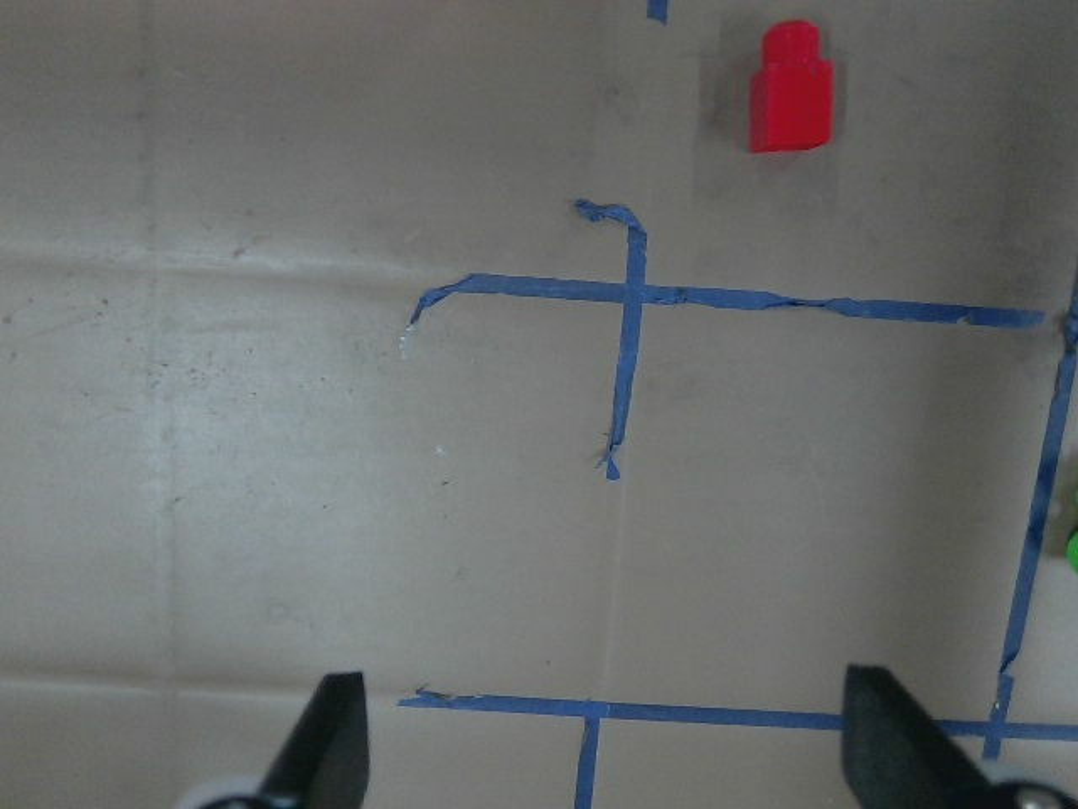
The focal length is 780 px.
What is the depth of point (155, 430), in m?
0.429
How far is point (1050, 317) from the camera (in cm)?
42.1
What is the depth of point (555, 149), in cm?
40.2
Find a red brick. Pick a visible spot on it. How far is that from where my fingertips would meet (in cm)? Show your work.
Where the fingertips would meet: pixel (600, 686), depth ≈ 16.0 cm
Red brick: pixel (789, 88), depth ≈ 37.0 cm
Forward = object depth - fingertip depth = 37.0 - 16.0 = 21.0 cm
Right of the fingertips ≈ 10.5 cm
Down from the fingertips ≈ -20.7 cm
Distance = sqrt(forward^2 + right^2 + down^2) = sqrt(21.0^2 + 10.5^2 + (-20.7)^2) = 31.3 cm
